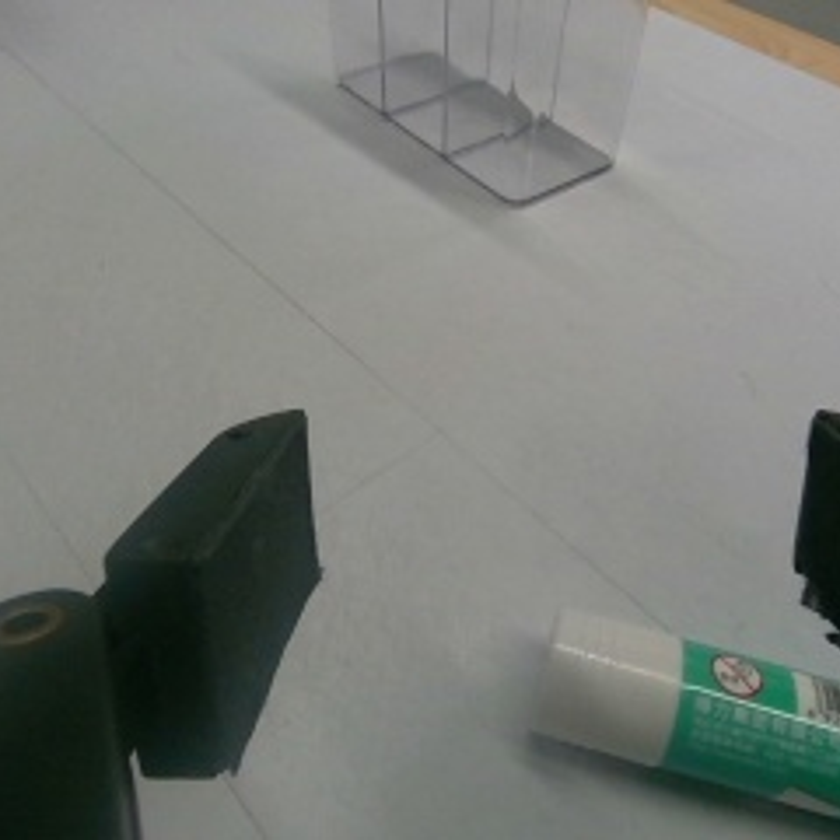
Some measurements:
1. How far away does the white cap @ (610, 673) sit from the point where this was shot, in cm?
15.3 cm
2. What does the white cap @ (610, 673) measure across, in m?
0.027 m
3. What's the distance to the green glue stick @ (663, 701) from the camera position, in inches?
5.9 in
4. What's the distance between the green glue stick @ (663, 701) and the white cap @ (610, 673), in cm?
1.1 cm
